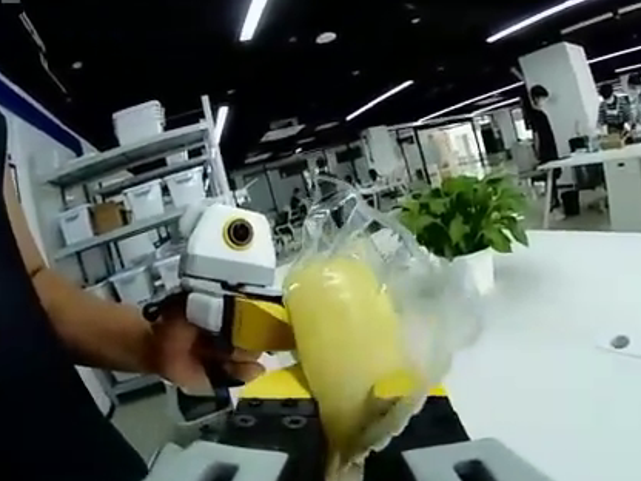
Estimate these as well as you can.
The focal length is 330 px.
Tell me the distance from the camera to the spot at pixel column 338, row 33. [inches]
about 123.8 inches

From the viewpoint of this shot, is the spot at pixel column 478, row 392 under 40 inches away?
yep

distance from camera to the spot at pixel column 560, row 5, in inches?
about 84.3 inches

Of the spot at pixel column 580, row 235 and the spot at pixel column 575, row 369, which has the smaller depth?
the spot at pixel column 575, row 369

Can you estimate how far the spot at pixel column 442, row 255 is from the spot at pixel column 560, row 5, in inches?
about 149.0 inches

The spot at pixel column 442, row 255 and the spot at pixel column 541, row 8: which one is nearer to the camera?
the spot at pixel column 442, row 255

How far would I have to move to get from the spot at pixel column 575, row 369 to the spot at pixel column 580, row 235 in a straight line, in inches?
about 28.2 inches

